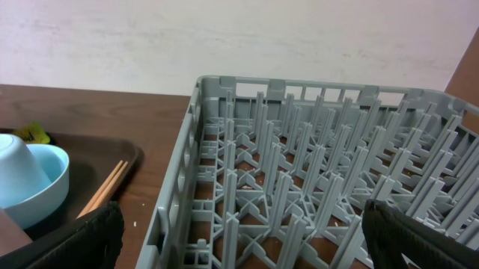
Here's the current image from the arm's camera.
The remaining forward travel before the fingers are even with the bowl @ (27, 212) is 4.7 inches.
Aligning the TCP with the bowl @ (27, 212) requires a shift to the left.
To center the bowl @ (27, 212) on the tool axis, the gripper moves 8.6 inches to the left and 4.2 inches down.
